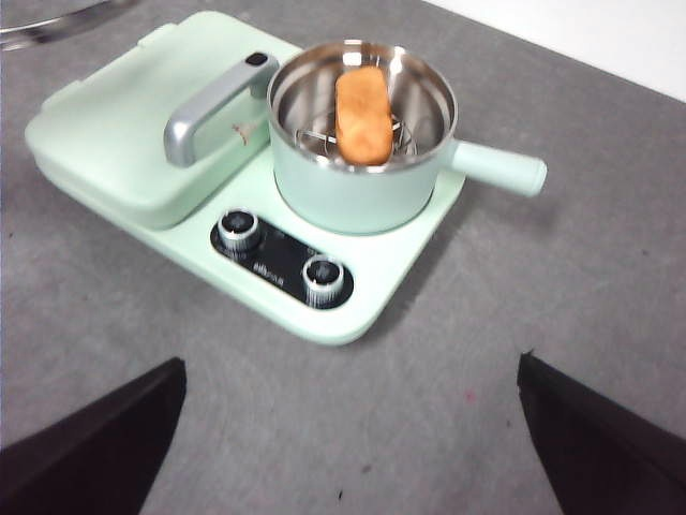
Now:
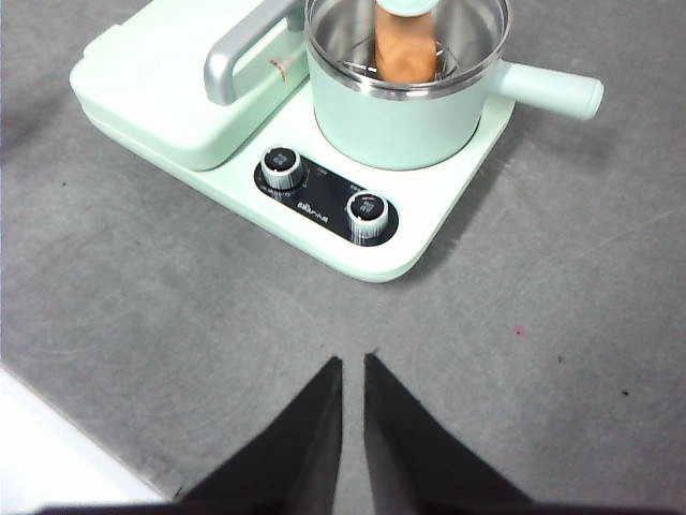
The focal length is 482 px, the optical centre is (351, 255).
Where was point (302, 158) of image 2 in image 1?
[260, 221]
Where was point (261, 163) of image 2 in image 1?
[217, 224]
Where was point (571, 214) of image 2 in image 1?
[519, 279]
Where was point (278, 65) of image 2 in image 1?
[239, 131]
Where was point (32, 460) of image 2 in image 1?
out of view
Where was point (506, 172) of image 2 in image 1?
[458, 237]
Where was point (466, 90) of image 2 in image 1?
[420, 168]
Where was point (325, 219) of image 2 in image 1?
[281, 281]
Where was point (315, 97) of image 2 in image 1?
[275, 162]
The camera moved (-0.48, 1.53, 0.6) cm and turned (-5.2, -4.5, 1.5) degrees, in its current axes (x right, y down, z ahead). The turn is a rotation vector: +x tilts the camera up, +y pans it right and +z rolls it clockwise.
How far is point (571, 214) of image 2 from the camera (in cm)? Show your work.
Same point in image 1: (519, 279)
Lens distortion: small
With the camera's turn undone = (519, 279) rotated by (5.2, 4.5, -1.5) degrees = (563, 230)
Parallax in y = 230 - 214 = 16 px
Pixels from centre = 230 - 255 = -25 px
Depth = (focal length · move down - pixels from centre · move ahead) / parallax = (482 · 1.53 - (-25) · 0.6) / 16 = (737.46 - (-15)) / 16 = 752.46 / 16 = 47.0 cm
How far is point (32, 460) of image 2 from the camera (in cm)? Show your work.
Same point in image 1: out of view, so can't triangulate
Estimated depth ≈ 36.0 cm
